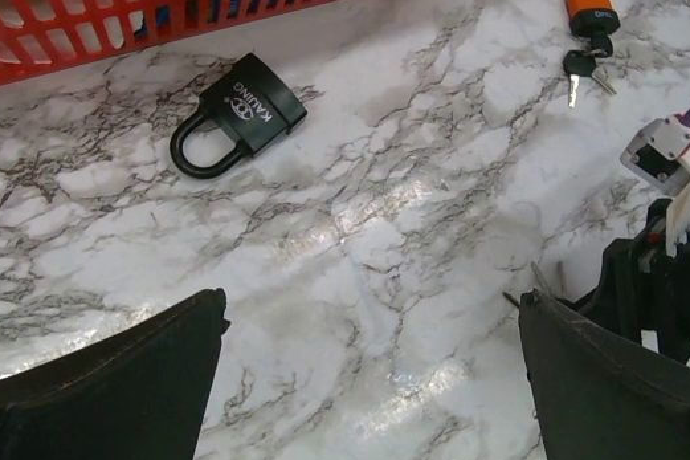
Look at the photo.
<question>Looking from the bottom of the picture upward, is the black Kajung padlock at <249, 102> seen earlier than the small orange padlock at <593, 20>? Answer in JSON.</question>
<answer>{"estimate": "yes"}</answer>
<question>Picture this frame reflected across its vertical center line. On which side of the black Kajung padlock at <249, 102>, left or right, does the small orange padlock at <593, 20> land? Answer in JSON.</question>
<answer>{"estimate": "left"}</answer>
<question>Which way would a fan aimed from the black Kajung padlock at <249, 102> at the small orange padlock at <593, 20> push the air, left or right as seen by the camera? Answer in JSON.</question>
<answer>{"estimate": "right"}</answer>
